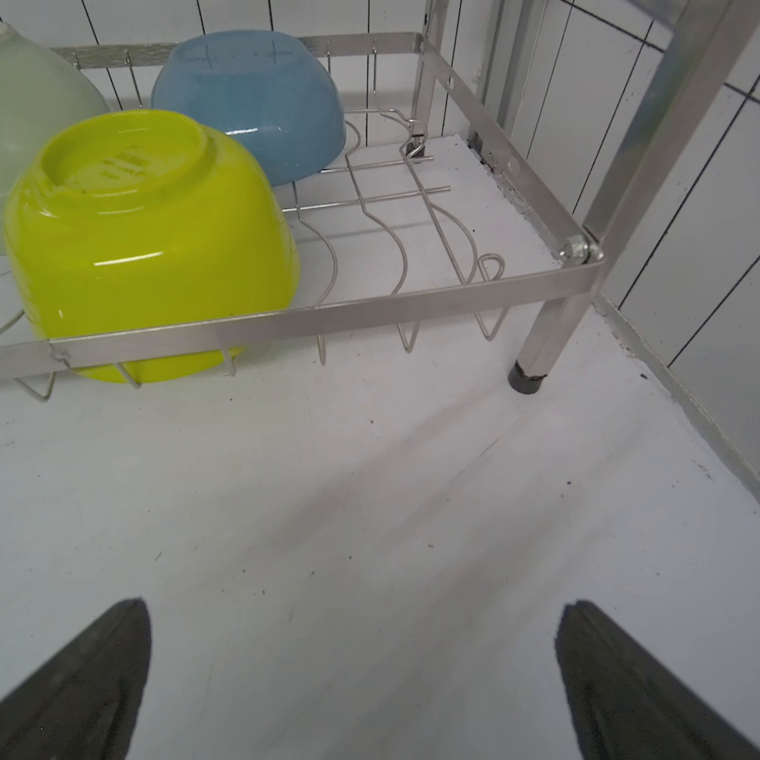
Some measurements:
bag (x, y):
bag not found
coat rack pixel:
coat rack not visible
